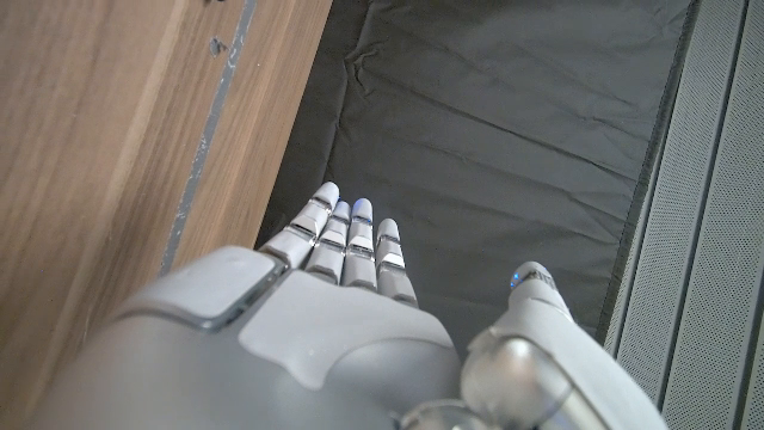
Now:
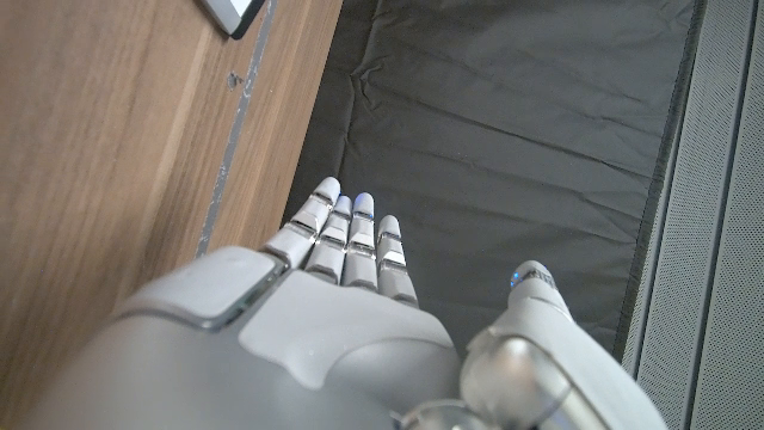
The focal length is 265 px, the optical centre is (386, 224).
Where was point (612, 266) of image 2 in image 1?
[596, 266]
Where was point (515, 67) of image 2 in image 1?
[511, 62]
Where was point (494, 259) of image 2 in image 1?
[482, 254]
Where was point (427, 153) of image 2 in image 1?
[420, 144]
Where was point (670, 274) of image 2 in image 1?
[650, 275]
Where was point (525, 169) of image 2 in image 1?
[517, 165]
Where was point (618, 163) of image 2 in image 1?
[607, 164]
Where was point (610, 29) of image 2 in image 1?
[605, 30]
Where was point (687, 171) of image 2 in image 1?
[669, 178]
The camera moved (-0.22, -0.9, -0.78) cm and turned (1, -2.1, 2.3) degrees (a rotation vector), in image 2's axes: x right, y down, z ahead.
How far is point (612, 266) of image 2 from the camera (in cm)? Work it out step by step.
In image 1: (596, 266)
Lens distortion: small
Without the rotation = (596, 266) rotated by (-1, 2.1, -2.3) degrees = (615, 263)
Disparity in x = 615 - 612 = 3 px, too small to triangulate
Depth by eye: about 64.8 cm
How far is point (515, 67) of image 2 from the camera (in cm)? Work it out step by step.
In image 1: (511, 62)
Lens distortion: small, but non-square pixels can throw off triangulation
Depth by eye: about 60.5 cm
